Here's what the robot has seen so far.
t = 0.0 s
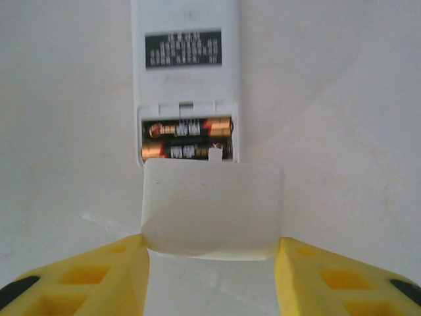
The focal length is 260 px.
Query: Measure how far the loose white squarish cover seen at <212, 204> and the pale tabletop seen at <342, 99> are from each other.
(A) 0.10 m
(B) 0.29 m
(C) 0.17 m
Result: A
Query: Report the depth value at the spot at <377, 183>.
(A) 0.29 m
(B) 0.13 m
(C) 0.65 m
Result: B
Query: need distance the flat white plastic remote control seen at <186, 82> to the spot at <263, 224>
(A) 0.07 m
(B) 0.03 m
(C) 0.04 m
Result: A
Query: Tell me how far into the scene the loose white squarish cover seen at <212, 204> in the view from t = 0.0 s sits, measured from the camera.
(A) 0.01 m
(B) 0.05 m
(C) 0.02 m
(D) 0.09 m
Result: D
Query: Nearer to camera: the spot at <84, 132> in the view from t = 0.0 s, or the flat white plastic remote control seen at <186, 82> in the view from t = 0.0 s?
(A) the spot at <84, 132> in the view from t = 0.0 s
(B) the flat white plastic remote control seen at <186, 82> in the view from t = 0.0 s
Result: B
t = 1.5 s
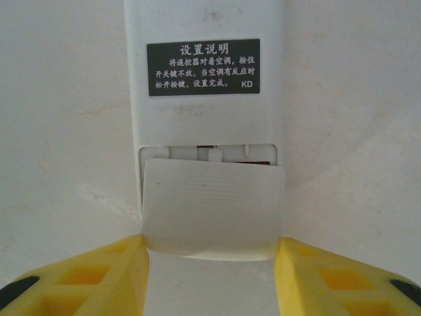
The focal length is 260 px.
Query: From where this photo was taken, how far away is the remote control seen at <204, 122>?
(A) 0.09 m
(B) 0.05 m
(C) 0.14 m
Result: A
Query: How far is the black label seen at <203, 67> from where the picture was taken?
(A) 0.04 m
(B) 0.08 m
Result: B
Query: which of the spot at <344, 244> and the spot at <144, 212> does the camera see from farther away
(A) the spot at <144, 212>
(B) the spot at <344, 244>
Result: B
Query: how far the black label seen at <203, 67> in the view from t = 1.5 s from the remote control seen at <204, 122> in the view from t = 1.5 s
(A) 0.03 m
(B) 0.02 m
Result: B
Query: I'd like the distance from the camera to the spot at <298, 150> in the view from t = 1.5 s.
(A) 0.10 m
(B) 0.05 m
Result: A
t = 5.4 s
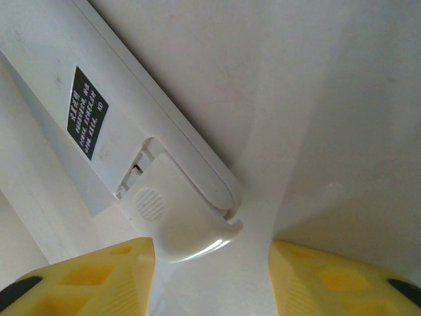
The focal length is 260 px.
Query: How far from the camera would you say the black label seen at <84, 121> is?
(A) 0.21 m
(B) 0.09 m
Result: B
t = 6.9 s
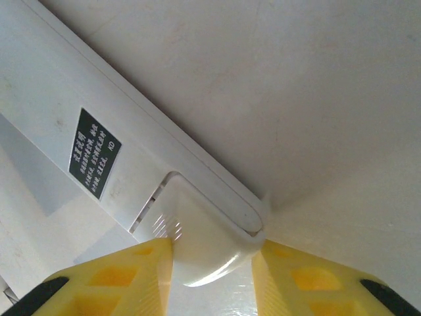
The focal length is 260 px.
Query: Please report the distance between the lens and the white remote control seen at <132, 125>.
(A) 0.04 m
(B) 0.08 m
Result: B
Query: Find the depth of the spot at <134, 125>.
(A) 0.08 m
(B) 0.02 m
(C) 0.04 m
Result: A
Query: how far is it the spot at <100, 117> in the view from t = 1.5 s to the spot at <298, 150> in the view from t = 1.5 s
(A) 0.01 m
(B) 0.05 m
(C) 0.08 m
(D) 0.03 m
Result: C
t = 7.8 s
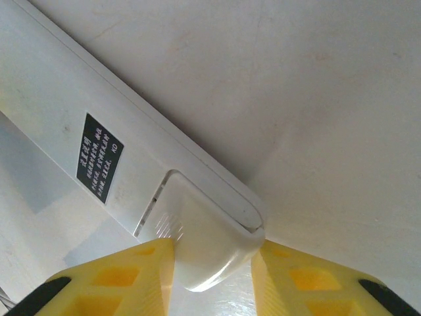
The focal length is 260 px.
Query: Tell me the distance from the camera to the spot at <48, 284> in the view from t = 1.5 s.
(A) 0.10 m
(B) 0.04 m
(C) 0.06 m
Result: C
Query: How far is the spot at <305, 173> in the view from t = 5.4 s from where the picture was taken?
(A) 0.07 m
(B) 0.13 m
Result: A
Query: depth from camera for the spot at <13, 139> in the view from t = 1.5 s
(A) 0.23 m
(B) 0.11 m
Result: B
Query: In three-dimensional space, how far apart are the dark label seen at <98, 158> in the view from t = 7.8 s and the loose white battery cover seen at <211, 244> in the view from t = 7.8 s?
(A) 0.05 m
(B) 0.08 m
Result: A
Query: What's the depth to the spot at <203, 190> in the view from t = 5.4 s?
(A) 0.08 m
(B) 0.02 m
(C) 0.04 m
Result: A
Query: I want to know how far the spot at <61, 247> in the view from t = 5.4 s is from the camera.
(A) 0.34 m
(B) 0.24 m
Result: A
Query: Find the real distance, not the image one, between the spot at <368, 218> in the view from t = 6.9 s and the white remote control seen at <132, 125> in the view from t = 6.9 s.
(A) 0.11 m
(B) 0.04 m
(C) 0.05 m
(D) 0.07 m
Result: D
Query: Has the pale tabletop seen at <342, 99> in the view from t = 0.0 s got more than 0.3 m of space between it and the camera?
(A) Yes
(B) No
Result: B
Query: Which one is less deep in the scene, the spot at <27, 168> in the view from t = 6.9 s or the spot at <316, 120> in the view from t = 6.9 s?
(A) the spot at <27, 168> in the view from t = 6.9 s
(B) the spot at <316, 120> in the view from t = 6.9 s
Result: B
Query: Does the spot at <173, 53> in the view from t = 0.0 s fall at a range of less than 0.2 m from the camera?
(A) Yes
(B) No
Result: A
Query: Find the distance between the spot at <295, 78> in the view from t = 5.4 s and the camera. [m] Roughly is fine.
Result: 0.06 m.
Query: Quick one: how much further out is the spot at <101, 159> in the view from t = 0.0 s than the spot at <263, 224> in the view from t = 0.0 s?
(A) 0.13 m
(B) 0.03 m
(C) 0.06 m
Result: C
